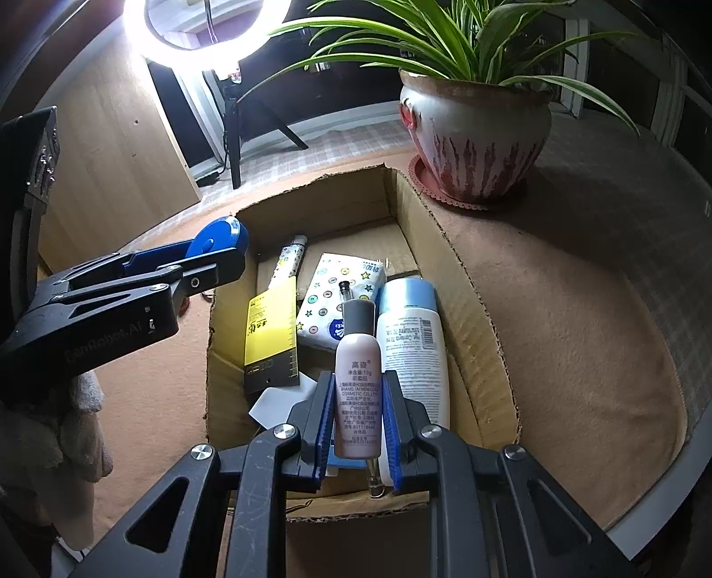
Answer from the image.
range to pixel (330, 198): 10.0 inches.
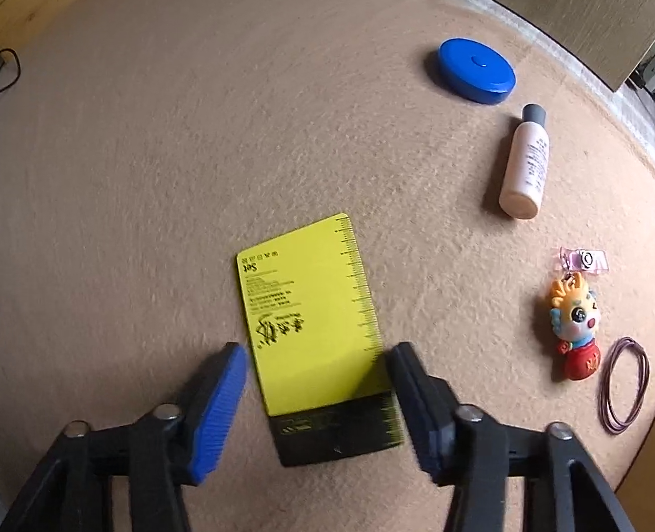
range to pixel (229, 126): 5.9 inches.
